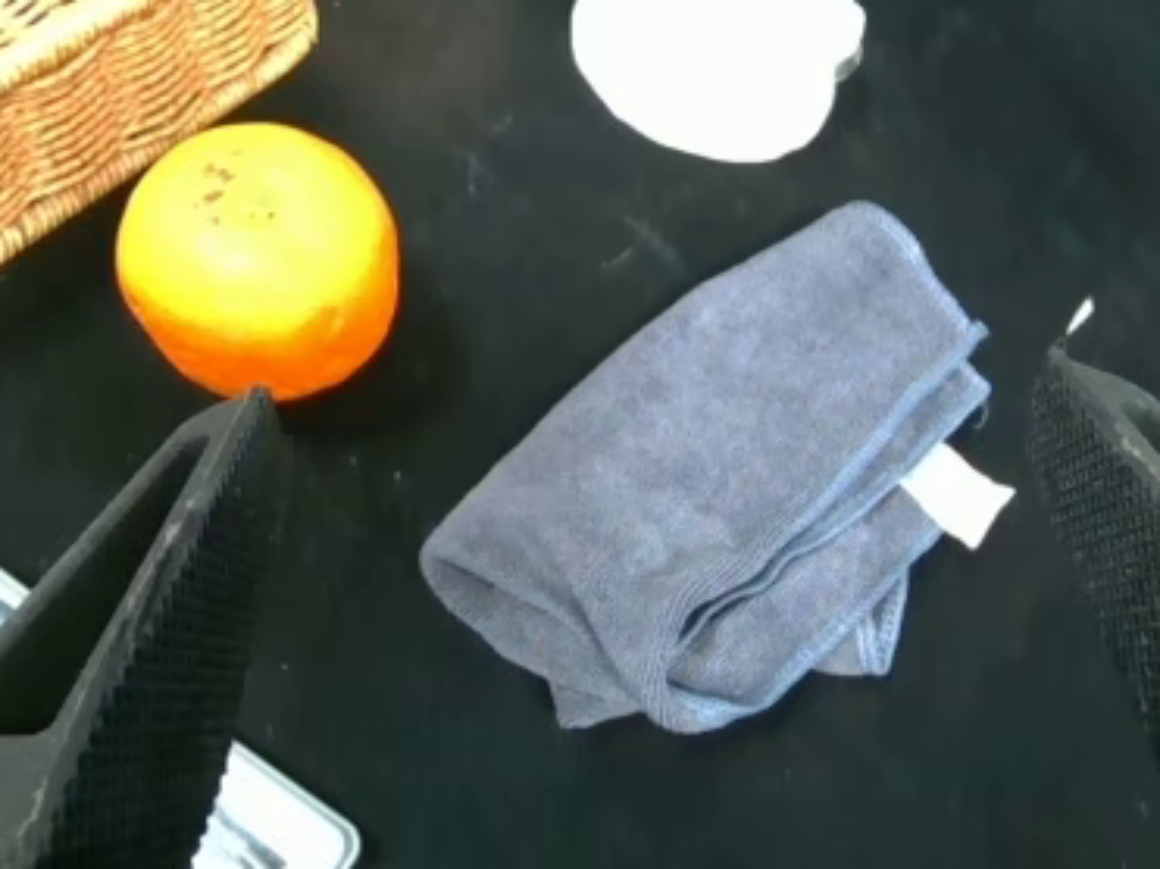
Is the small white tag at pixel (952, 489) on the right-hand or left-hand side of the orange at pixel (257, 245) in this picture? right
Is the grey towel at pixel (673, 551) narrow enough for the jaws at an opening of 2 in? No.
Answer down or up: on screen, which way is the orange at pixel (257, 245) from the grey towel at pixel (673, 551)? up
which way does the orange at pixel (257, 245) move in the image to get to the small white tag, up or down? down
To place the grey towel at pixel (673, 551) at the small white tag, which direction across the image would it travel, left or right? right
